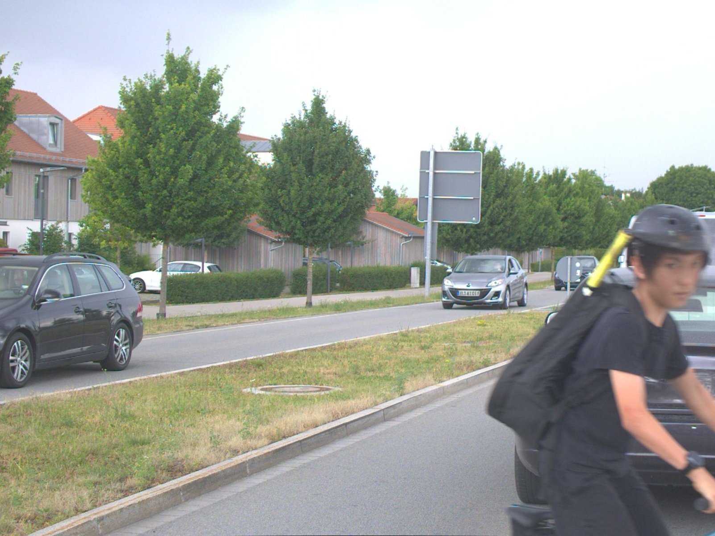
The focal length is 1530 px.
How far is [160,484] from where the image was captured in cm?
904

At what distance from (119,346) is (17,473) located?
865 centimetres

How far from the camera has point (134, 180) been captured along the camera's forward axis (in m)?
38.1

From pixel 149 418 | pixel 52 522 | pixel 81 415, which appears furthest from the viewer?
pixel 149 418

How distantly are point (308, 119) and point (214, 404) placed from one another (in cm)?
3767

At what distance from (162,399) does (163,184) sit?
77.8 feet

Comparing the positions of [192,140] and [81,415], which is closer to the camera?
[81,415]

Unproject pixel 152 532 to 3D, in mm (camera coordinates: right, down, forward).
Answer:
(-1116, 1429, 8337)

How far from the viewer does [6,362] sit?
16320 millimetres

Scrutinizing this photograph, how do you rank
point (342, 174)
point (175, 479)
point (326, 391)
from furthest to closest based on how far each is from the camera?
1. point (342, 174)
2. point (326, 391)
3. point (175, 479)

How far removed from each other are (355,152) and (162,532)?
137 ft

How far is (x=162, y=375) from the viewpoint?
18.3 meters

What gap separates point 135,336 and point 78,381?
6.23 feet

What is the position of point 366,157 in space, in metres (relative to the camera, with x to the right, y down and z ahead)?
(0.28, -3.58, 50.07)

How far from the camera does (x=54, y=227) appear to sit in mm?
76908

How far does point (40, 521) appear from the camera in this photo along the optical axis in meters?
8.15

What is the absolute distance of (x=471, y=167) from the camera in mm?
60591

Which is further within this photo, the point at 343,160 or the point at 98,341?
the point at 343,160

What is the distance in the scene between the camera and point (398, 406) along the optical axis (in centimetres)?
1372

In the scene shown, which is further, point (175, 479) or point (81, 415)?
point (81, 415)

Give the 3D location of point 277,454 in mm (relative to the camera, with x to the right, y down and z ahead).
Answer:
(-550, 1278, 10584)

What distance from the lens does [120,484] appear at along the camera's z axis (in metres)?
9.20

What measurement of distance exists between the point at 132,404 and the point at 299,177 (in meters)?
36.2
